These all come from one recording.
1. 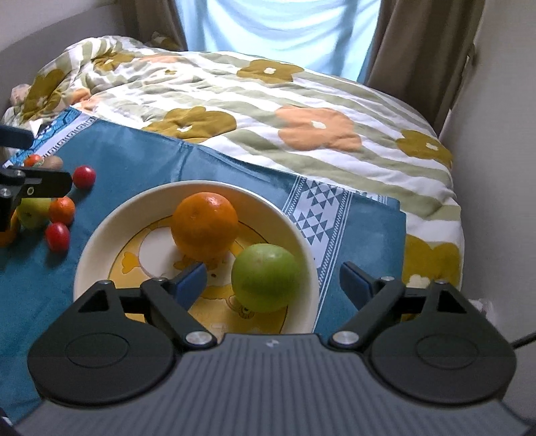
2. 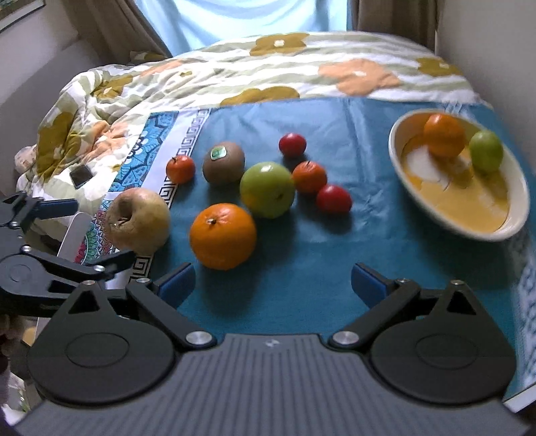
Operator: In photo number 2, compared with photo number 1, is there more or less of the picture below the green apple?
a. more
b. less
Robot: a
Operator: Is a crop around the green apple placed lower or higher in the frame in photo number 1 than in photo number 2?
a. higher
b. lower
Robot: b
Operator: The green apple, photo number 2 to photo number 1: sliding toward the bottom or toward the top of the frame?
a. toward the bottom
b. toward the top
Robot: a
